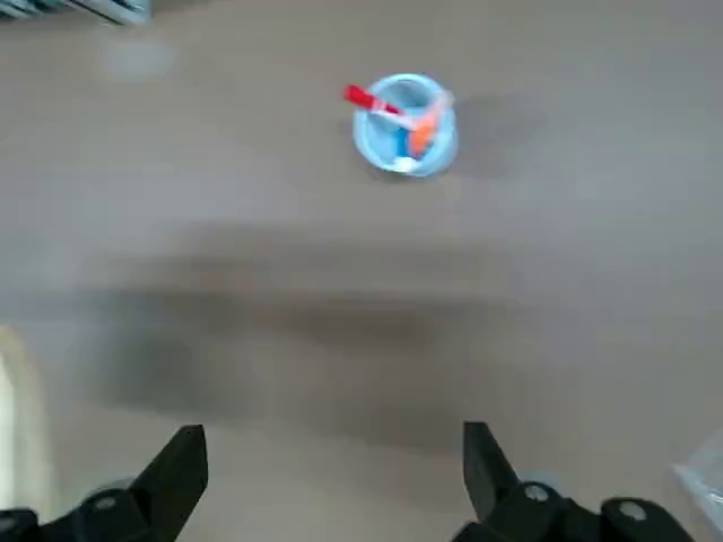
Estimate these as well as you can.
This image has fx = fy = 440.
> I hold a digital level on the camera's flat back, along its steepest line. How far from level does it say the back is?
20 degrees
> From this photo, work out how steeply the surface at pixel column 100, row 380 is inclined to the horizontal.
0 degrees
